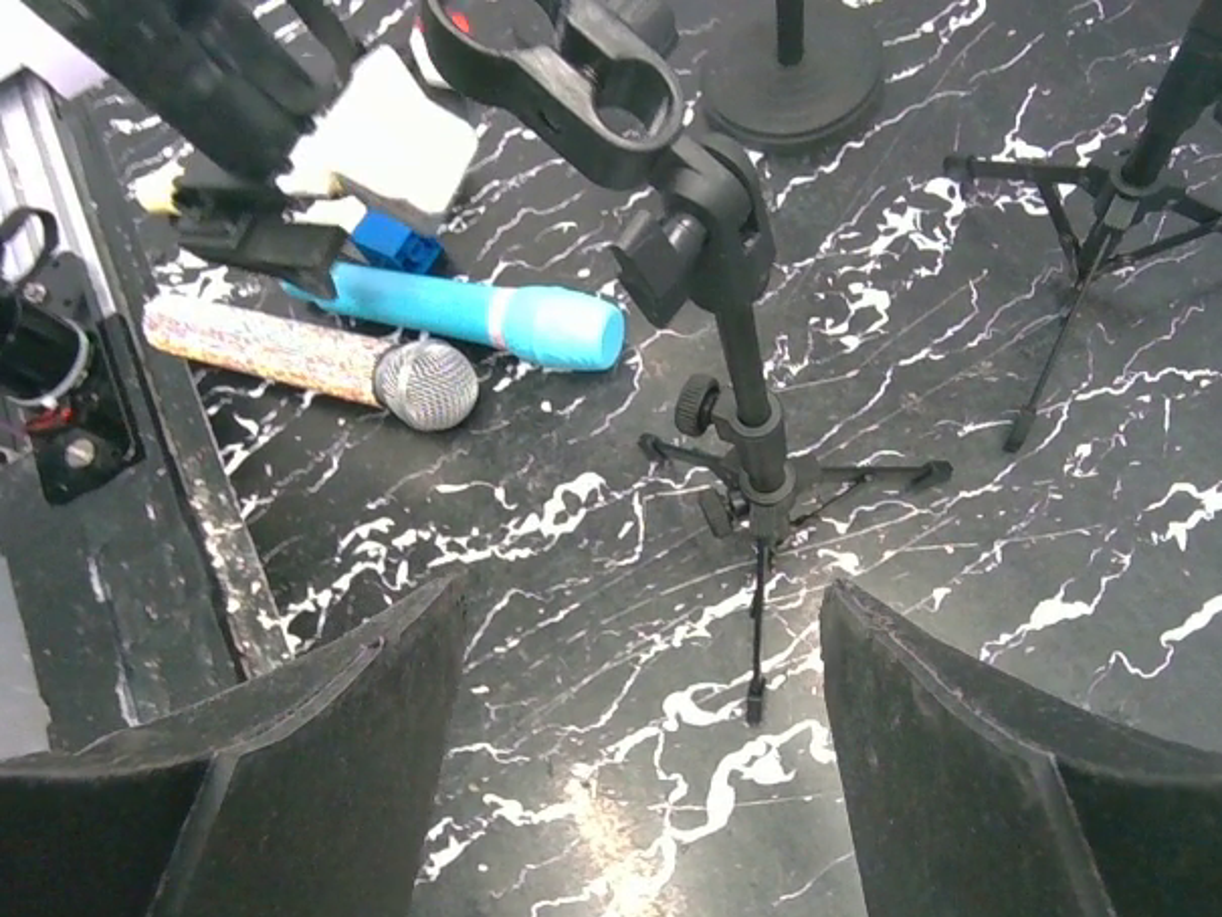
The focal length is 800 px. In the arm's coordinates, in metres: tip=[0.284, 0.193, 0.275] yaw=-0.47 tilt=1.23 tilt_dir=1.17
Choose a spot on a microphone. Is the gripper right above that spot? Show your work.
Microphone: at (425, 382)
Going straight down, the gripper lands at: (742, 716)
Offset right in the image ≈ -0.162 m
Offset up in the image ≈ 0.173 m
Image right, in the arm's axes = (cos(yaw), sin(yaw)) = (cos(-0.47), sin(-0.47)) = (0.892, -0.453)
Image up, in the arm's axes = (-sin(yaw), cos(yaw)) = (0.453, 0.892)
Move = offset right · image right + offset up · image up = -0.162 · (0.892, -0.453) + 0.173 · (0.453, 0.892) = (-0.066, 0.228) m
New position = tip + move = (0.284, 0.193) + (-0.066, 0.228) = (0.218, 0.421) m
Distance to move = √((-0.066)² + 0.228²) = 0.237 m
Lined up (within 0.02 m)? 0.237 ≥ 0.02, so no
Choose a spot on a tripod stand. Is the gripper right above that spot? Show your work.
Tripod stand: at (1218, 69)
Going straight down, the gripper lands at: (742, 716)
Offset right in the image ≈ 0.187 m
Offset up in the image ≈ 0.204 m
Image right, in the arm's axes = (cos(yaw), sin(yaw)) = (cos(-0.47), sin(-0.47)) = (0.892, -0.453)
Image up, in the arm's axes = (-sin(yaw), cos(yaw)) = (0.453, 0.892)
Move = offset right · image right + offset up · image up = 0.187 · (0.892, -0.453) + 0.204 · (0.453, 0.892) = (0.259, 0.097) m
New position = tip + move = (0.284, 0.193) + (0.259, 0.097) = (0.543, 0.290) m
Distance to move = √(0.259² + 0.097²) = 0.277 m
Lined up (within 0.02 m)? 0.277 ≥ 0.02, so no
